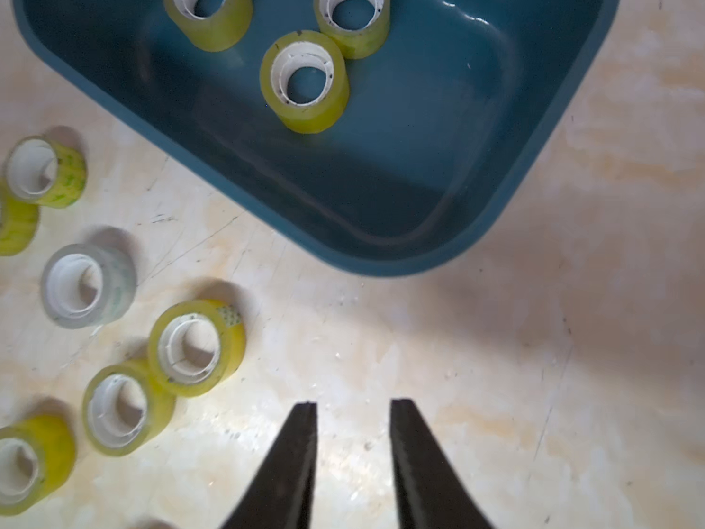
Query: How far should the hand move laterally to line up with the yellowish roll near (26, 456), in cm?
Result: 20.0 cm to the left or so.
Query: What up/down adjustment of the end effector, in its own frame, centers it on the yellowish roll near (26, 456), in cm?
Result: I'd say 10.8 cm down.
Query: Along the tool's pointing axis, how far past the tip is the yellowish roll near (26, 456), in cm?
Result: About 5.8 cm.
